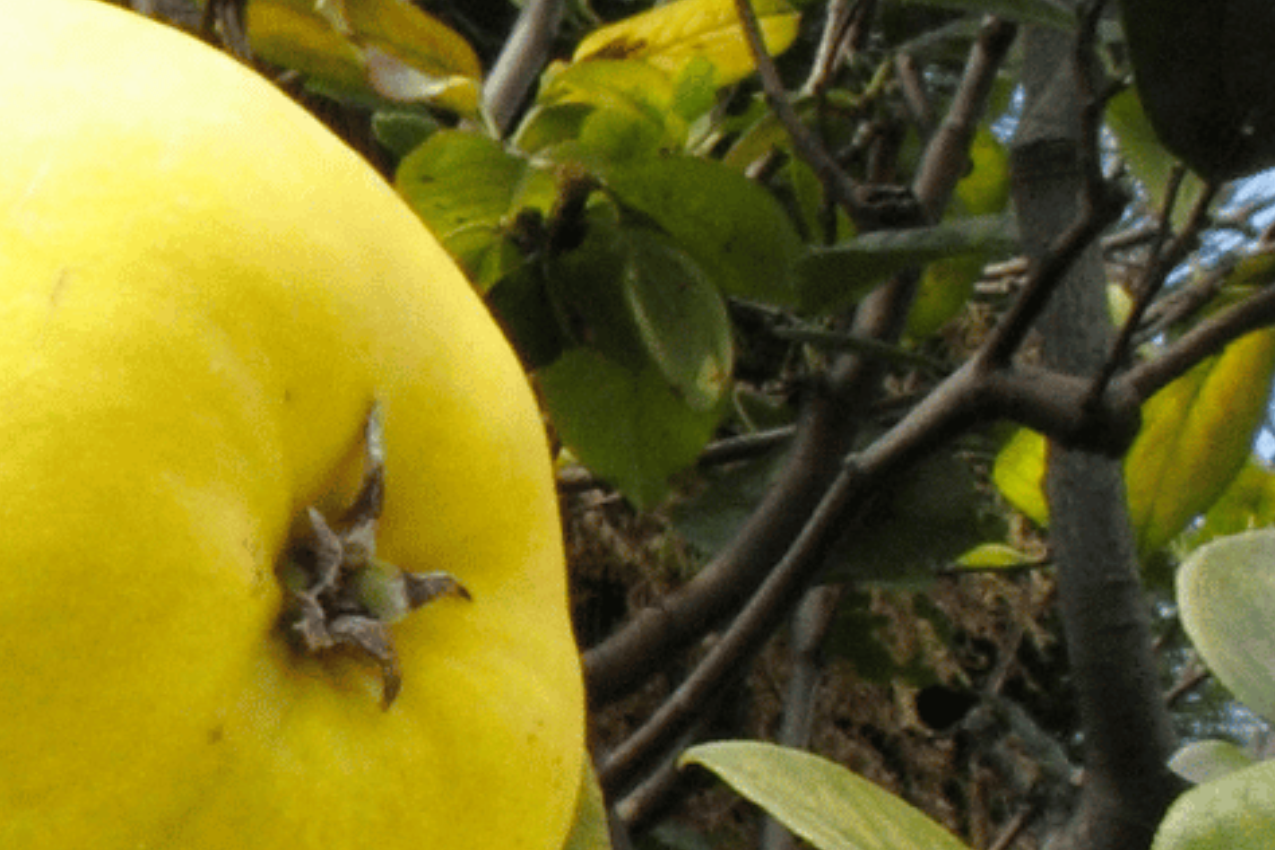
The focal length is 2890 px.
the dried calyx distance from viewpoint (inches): 8.6
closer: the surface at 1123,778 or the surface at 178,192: surface at 178,192
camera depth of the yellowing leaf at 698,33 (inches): 20.8
